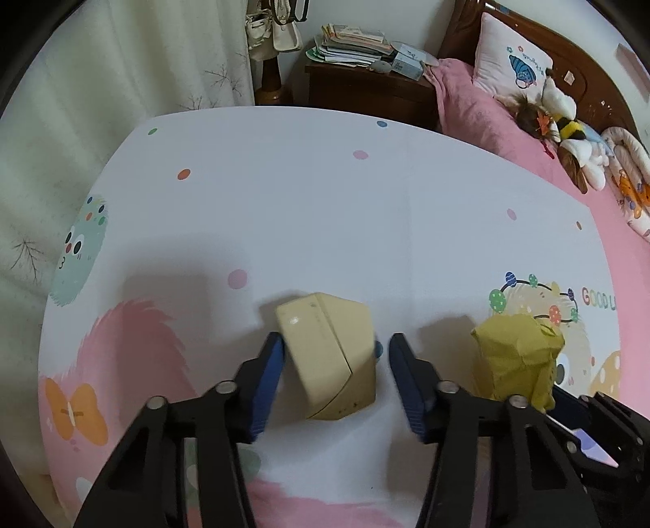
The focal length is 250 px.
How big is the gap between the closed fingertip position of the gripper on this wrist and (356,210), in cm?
8.5

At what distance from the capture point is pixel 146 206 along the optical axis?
0.498 feet

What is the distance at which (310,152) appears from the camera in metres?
0.179

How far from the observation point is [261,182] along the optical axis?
164 millimetres

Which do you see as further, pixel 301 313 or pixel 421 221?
pixel 421 221

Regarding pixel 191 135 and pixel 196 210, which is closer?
pixel 196 210

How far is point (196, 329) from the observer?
12.5 centimetres

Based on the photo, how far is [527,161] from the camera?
441 millimetres

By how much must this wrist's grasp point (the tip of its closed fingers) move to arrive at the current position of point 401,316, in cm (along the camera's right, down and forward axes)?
(3.8, -1.2, 0.6)

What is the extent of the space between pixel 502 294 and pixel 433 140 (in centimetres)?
15.4

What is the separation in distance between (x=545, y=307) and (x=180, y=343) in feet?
0.850

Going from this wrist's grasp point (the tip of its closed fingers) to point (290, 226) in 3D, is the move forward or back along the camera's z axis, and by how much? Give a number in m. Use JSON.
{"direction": "forward", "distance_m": 0.022}

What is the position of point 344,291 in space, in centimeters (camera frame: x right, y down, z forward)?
(0.6, 0.8, 13.9)

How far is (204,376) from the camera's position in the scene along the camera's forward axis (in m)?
0.116

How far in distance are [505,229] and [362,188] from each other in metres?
0.124

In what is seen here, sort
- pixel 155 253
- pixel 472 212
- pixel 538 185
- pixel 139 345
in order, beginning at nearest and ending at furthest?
pixel 139 345 → pixel 155 253 → pixel 472 212 → pixel 538 185

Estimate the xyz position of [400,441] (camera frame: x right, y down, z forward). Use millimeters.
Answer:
(36, 89, 110)

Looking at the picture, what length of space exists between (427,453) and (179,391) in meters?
0.144

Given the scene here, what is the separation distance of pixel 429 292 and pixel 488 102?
0.811 m

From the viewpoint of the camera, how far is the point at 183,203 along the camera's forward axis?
15.4cm

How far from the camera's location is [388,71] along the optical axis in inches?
23.85

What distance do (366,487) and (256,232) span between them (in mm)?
164

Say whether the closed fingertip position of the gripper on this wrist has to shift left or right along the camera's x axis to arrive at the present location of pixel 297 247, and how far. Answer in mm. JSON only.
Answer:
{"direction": "left", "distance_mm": 21}

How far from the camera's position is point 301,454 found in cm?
10.5

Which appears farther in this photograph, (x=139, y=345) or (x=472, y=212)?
(x=472, y=212)

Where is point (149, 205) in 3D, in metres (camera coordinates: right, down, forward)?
(-0.146, -0.057, 0.152)

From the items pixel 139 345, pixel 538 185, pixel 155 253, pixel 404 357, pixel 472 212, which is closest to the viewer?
pixel 404 357
